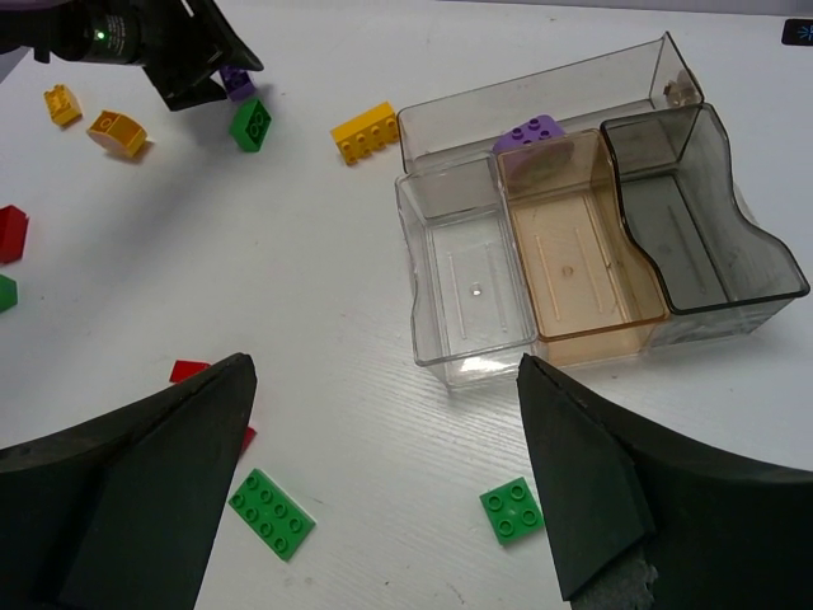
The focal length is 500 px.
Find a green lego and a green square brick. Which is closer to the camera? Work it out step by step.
Green lego: at (261, 502), depth ≈ 36.7 cm
Green square brick: at (252, 120), depth ≈ 52.7 cm
Comparison: 36.7 < 52.7
Answer: green lego
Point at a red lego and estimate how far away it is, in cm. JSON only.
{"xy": [13, 216], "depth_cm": 57.0}
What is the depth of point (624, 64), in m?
0.41
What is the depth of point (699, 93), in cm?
36.5
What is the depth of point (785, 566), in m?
0.05
